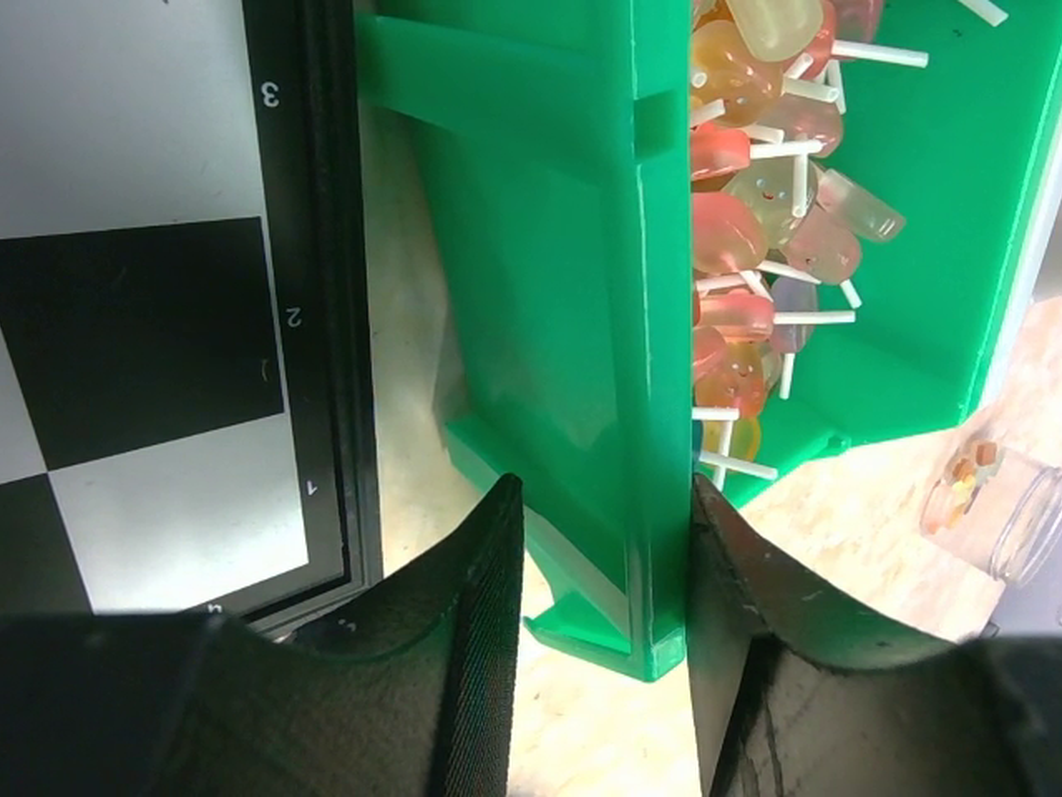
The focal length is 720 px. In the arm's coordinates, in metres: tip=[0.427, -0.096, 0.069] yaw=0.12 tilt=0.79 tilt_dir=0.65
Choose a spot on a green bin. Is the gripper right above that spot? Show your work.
Green bin: pixel (538, 83)
Spot straight below the gripper: (484, 407)
Gap right in the picture ≈ -0.024 m (measured in the arm's xy plane; from this camera angle, the point appears right of the landing spot)
Gap up in the picture ≈ 0.080 m
Picture right, in the arm's axes = (cos(yaw), sin(yaw)) = (cos(0.12), sin(0.12)) = (0.993, 0.120)
Picture up, in the arm's axes = (-sin(yaw), cos(yaw)) = (-0.120, 0.993)
Move = gap right * picture right + gap up * picture up = -0.024 * (0.993, 0.120) + 0.080 * (-0.120, 0.993) = (-0.033, 0.077) m
New position = tip + move = (0.427, -0.096) + (-0.033, 0.077) = (0.394, -0.019) m
Length of the move = sqrt((-0.033)^2 + 0.077^2) = 0.084 m
Lined up (within 0.02 m)? 0.084 >= 0.02, so no
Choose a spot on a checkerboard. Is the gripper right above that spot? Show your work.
Checkerboard: pixel (108, 490)
Spot straight below the gripper: (484, 407)
Gap right in the picture ≈ -0.079 m
Gap up in the picture ≈ 0.022 m (measured in the arm's xy plane; from this camera angle, the point appears below the landing spot)
Picture right, in the arm's axes = (cos(yaw), sin(yaw)) = (cos(0.12), sin(0.12)) = (0.993, 0.120)
Picture up, in the arm's axes = (-sin(yaw), cos(yaw)) = (-0.120, 0.993)
Move = gap right * picture right + gap up * picture up = -0.079 * (0.993, 0.120) + 0.022 * (-0.120, 0.993) = (-0.081, 0.012) m
New position = tip + move = (0.427, -0.096) + (-0.081, 0.012) = (0.346, -0.084) m
Length of the move = sqrt((-0.081)^2 + 0.012^2) = 0.082 m
Lined up (within 0.02 m)? 0.082 >= 0.02, so no
